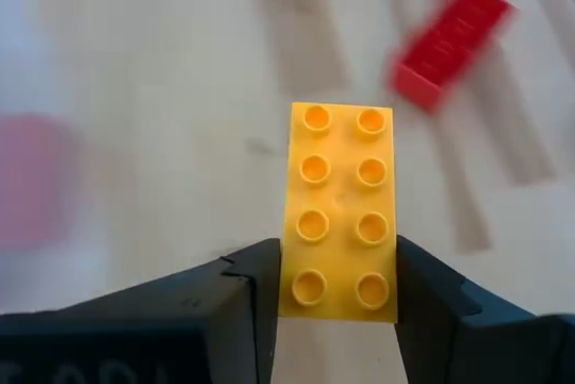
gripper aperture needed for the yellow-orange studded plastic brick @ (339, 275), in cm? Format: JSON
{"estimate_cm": 3}
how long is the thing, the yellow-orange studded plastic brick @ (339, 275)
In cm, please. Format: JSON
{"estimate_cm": 6}
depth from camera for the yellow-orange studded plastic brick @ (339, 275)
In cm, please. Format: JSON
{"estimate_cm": 9}
